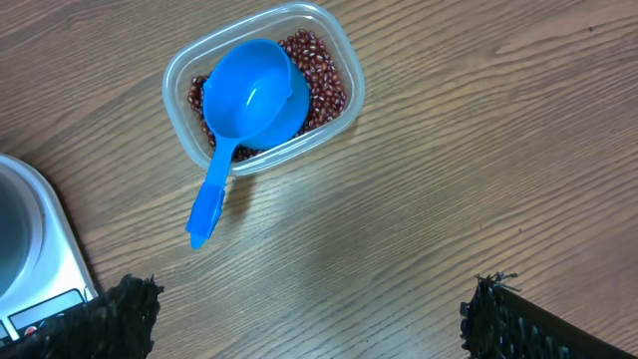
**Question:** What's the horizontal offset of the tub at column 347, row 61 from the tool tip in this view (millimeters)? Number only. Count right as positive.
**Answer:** 25

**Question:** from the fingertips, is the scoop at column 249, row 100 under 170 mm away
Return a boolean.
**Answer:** False

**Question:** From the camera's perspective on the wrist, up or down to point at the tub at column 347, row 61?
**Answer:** up

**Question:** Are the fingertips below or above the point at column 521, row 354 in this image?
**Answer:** Above

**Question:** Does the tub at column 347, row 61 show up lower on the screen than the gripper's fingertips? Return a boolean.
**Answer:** False

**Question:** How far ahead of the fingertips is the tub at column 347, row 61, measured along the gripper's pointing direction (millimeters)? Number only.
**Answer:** 214

